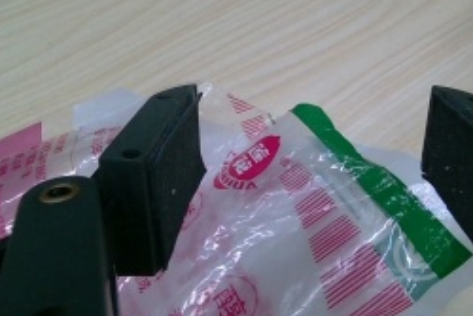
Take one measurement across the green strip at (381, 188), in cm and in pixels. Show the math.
Real size ≈ 8.1 cm
Edges: (300, 105), (457, 267)
Size in the image = √((457 − 300)² + (267 − 105)²) = 226 px
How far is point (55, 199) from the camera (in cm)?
6.8
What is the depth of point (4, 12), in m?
0.267
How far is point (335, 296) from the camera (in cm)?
11.7
